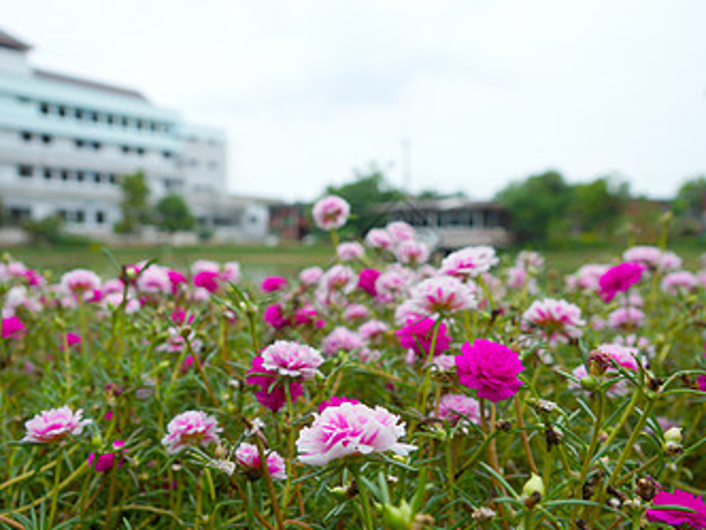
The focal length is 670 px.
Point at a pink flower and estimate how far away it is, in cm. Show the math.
Pixel: (351, 435)
Edge pixels: (298, 441), (402, 428)
Apparent size = sqrt((402 - 298)^2 + (441 - 428)^2) = 105 px
Actual size ≈ 4.5 cm
Depth = focal length * actual size / apparent size = 670 * 4.5 / 105 = 28.7 cm
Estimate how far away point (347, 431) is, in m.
0.287
